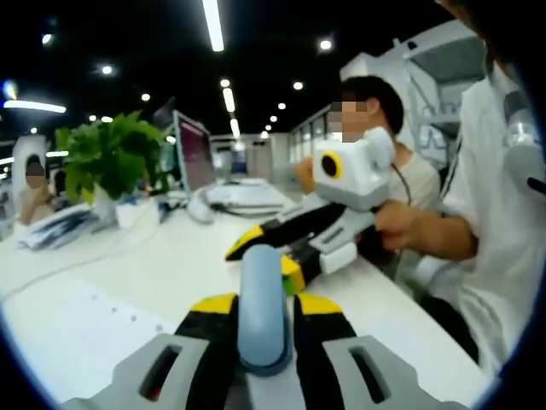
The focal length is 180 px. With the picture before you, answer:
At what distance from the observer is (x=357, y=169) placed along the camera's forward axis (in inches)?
5.72

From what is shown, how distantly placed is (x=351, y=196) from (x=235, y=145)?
257.85 inches

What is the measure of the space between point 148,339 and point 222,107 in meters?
5.51

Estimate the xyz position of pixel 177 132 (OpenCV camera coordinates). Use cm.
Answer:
(-24.1, -20.0, 38.3)

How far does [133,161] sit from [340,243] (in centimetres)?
39.1

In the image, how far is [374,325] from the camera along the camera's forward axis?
98 millimetres

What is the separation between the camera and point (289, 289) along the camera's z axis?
0.454 ft

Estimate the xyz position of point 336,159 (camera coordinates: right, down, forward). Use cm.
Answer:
(6.0, -5.0, 15.9)

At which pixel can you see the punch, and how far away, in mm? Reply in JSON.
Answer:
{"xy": [261, 303], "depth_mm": 76}

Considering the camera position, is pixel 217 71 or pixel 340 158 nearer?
pixel 340 158

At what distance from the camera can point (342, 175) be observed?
0.530 feet

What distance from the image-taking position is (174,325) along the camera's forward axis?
9.8 centimetres

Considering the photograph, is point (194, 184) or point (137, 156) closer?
point (137, 156)

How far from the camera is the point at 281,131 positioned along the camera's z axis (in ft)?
21.03

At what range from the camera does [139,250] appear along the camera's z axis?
0.679ft

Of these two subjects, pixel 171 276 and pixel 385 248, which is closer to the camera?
pixel 171 276

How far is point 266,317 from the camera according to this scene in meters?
0.07

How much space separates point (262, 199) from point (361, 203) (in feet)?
1.25
